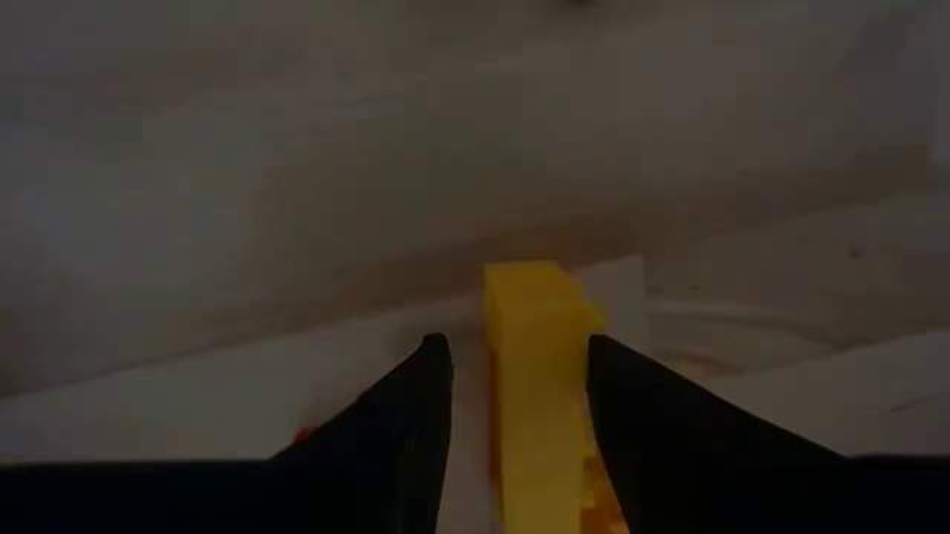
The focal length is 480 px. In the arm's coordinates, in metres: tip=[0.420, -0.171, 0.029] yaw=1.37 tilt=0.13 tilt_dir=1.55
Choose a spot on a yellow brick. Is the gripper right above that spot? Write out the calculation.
Yellow brick: pixel (535, 387)
Going straight down, the gripper lands at: (522, 355)
Offset right in the image: about 0.001 m
Offset up in the image: about -0.005 m
Image right, in the arm's axes = (cos(yaw), sin(yaw)) = (cos(1.37), sin(1.37)) = (0.199, 0.980)
Image up, in the arm's axes = (-sin(yaw), cos(yaw)) = (-0.980, 0.199)
Move = offset right * image right + offset up * image up = 0.001 * (0.199, 0.980) + (-0.005) * (-0.980, 0.199) = (0.005, 0.000) m
Goal = tip + move = (0.420, -0.171) + (0.005, 0.000) = (0.425, -0.171) m
Length of the move = sqrt(0.005^2 + 0.000^2) = 0.005 m
Lined up (within 0.02 m)? 0.005 < 0.02, so yes
